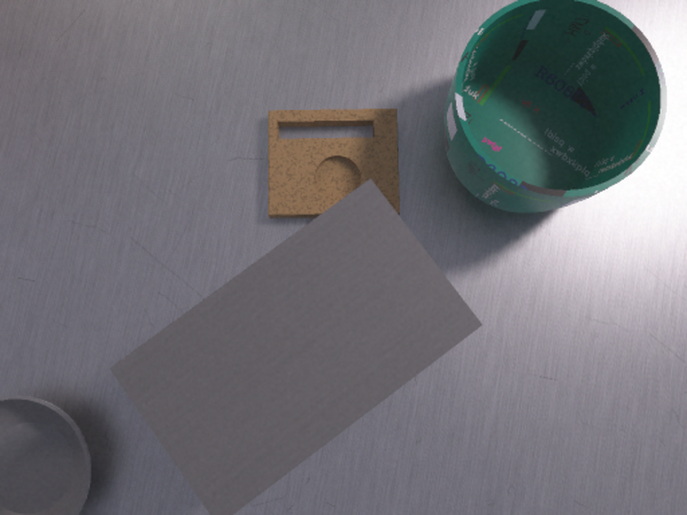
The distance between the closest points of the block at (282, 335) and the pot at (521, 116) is 5.6 centimetres.
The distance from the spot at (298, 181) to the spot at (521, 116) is 13.4 centimetres.
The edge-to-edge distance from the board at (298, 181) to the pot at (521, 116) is 2.6 centimetres.
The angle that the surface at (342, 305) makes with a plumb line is 90 degrees.
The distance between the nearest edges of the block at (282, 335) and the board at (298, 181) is 0.7 centimetres.
